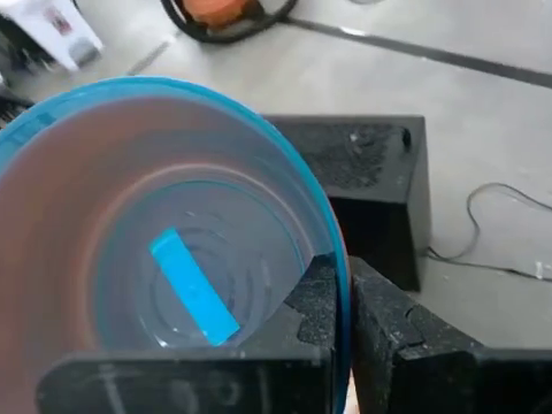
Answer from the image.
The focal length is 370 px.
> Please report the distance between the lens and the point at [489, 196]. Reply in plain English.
Estimated at 125.5 centimetres.
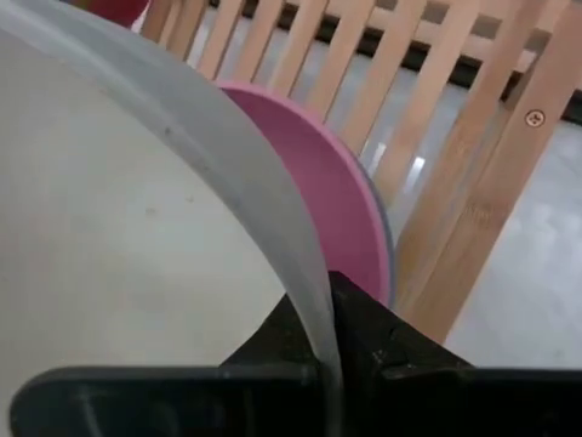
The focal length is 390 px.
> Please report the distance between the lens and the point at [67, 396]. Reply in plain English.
Estimated at 3.4 centimetres.
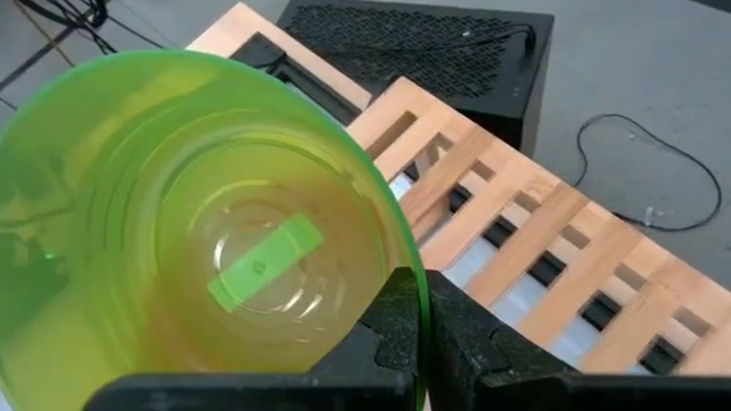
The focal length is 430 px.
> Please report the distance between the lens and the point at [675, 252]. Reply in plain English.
Estimated at 105.7 centimetres.
